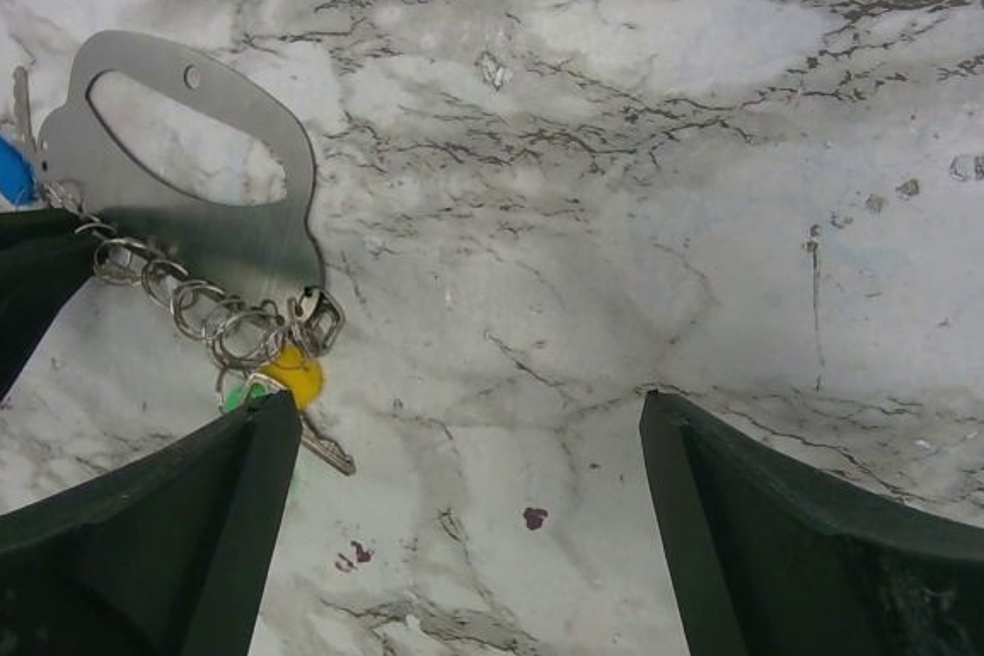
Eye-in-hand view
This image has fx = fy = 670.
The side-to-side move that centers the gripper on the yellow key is 7 centimeters to the left.
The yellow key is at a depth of 25 centimeters.
